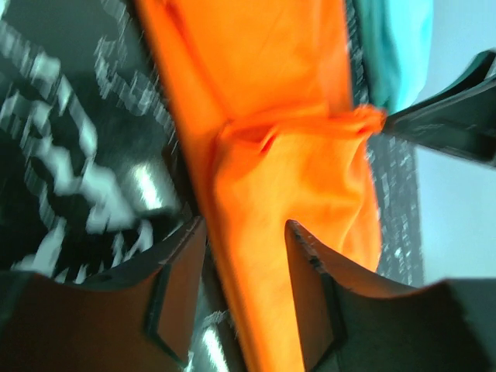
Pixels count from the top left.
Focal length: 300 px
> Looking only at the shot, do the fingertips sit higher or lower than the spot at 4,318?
Higher.
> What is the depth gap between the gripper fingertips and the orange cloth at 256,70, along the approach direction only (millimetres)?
90 millimetres.
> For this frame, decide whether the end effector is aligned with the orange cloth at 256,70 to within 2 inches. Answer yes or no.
Yes
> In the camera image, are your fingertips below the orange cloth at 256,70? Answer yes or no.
Yes.
